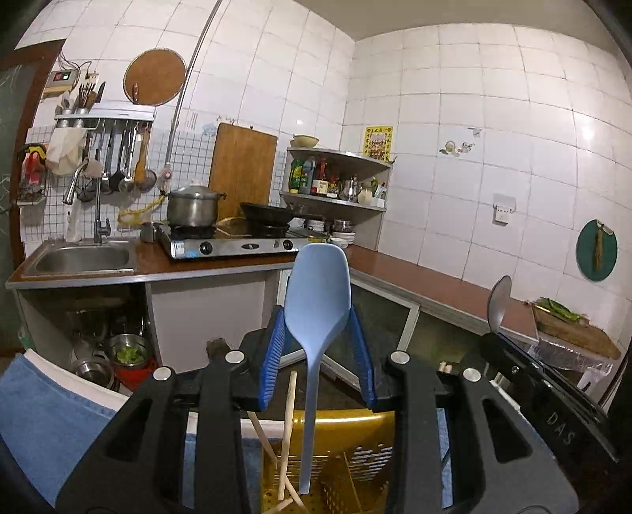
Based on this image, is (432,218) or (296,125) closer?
(432,218)

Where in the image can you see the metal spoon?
(498, 303)

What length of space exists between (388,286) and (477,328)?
0.452 metres

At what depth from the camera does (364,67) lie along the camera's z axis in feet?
5.588

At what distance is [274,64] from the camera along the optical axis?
132.4cm

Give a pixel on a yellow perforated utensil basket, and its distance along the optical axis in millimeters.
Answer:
(356, 447), 169 millimeters

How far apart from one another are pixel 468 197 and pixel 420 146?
493mm

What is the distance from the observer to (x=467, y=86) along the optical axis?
1.131 metres

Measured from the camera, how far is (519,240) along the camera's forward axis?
1.045 meters

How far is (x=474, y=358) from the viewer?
0.809 m

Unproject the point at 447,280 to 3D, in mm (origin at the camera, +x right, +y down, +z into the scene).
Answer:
(762, 163, 1259)

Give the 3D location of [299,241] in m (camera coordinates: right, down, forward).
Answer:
(-0.086, -0.055, 1.261)

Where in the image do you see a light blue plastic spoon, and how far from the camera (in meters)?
(316,301), 0.127 meters

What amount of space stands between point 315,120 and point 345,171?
0.485 metres

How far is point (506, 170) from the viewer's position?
106.2 centimetres

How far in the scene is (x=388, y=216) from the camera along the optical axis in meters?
1.694

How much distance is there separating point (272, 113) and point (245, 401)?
1.739 meters

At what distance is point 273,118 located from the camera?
1479mm

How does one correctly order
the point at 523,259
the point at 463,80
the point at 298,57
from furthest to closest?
the point at 298,57 → the point at 463,80 → the point at 523,259

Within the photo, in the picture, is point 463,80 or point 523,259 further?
point 463,80
